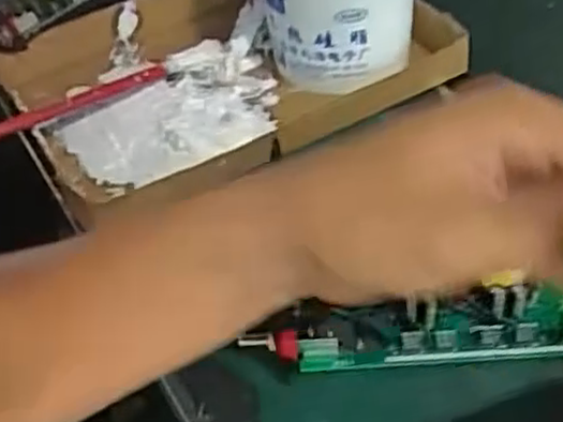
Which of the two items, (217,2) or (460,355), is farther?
(217,2)

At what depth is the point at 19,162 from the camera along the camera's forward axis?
0.779 metres

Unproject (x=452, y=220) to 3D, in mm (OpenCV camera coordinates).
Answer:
(47, 3, 213)

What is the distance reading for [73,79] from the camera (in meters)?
0.673

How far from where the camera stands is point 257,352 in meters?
0.419

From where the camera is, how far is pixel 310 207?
0.235 metres

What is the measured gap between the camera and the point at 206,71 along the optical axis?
62.9 cm

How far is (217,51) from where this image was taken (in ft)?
2.073

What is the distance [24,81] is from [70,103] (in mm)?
115

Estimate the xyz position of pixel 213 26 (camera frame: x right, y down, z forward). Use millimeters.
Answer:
(-61, -168, 723)

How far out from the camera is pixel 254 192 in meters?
0.257

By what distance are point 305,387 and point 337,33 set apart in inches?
10.32

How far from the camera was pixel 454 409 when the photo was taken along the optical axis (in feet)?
1.269

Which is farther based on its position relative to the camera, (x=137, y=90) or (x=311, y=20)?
(x=137, y=90)

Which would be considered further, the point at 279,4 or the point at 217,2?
the point at 217,2

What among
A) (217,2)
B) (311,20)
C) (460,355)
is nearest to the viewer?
(460,355)

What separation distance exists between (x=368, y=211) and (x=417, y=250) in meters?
0.018

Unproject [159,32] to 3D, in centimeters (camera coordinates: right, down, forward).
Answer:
(-11.0, -16.2, 72.4)

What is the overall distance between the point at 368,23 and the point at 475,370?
0.264 meters

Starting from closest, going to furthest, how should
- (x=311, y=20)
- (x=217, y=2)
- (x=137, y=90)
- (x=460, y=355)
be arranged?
(x=460, y=355)
(x=311, y=20)
(x=137, y=90)
(x=217, y=2)

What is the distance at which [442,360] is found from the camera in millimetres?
404

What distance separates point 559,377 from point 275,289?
7.61 inches

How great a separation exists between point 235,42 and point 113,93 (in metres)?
0.102
